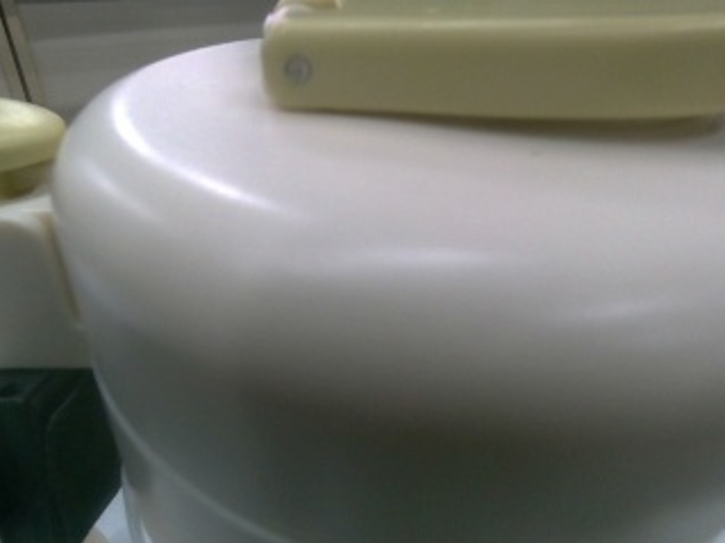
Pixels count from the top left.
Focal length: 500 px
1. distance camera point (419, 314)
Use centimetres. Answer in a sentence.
From the lens, point (419, 314) is about 4.4 centimetres away.
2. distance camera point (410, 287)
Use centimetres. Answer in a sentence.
From the lens, point (410, 287) is about 4.5 centimetres away.
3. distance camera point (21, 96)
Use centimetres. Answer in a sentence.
From the lens, point (21, 96) is about 109.9 centimetres away.
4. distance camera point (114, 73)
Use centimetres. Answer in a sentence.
From the lens, point (114, 73) is about 120.8 centimetres away.
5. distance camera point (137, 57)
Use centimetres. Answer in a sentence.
From the lens, point (137, 57) is about 122.7 centimetres away.
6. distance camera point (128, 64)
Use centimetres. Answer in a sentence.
From the lens, point (128, 64) is about 121.9 centimetres away.
